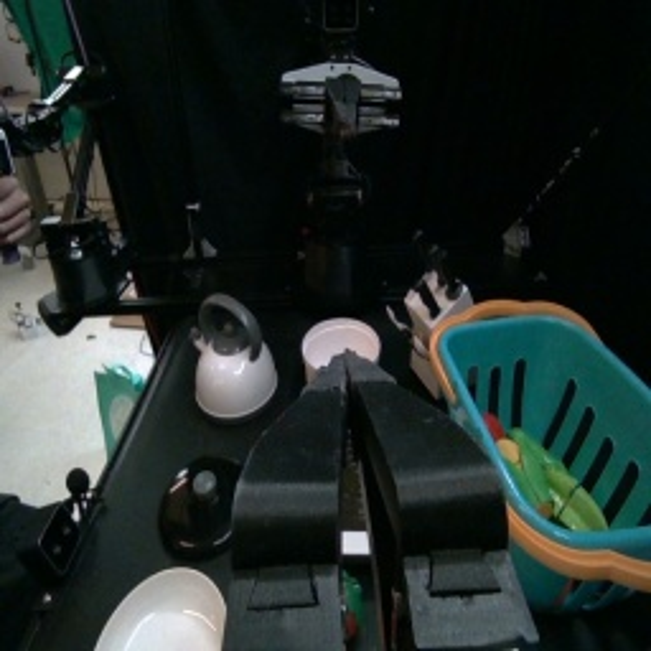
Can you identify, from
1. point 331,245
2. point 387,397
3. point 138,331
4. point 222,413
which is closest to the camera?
point 387,397

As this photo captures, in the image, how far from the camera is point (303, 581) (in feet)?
0.23

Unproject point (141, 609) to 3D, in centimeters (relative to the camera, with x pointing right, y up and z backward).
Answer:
(-17.3, -19.9, -37.2)

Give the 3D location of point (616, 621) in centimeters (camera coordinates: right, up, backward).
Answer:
(26.6, -20.2, -36.1)

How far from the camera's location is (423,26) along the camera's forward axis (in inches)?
29.87

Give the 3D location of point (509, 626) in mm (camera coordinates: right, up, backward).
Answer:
(30, -37, -65)

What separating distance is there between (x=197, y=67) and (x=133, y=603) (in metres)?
0.74

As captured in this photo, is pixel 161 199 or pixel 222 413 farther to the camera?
pixel 161 199

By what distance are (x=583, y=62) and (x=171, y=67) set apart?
766 mm

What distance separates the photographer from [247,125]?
850 mm

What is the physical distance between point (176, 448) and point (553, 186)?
0.77 m

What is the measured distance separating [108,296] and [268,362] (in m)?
0.44

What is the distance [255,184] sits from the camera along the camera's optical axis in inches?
35.48

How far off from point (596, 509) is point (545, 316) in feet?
0.55

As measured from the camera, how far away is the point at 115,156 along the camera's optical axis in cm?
85.7

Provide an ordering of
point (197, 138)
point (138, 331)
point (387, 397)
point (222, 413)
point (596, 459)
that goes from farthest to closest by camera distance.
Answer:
point (138, 331), point (197, 138), point (222, 413), point (596, 459), point (387, 397)

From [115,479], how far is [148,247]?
0.56 m

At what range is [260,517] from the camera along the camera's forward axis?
0.07 meters

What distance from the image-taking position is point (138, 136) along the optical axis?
0.87 m

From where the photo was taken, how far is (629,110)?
593 millimetres

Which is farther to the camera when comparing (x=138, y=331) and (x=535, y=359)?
(x=138, y=331)

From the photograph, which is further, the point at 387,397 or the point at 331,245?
the point at 331,245

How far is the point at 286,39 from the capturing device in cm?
78.2
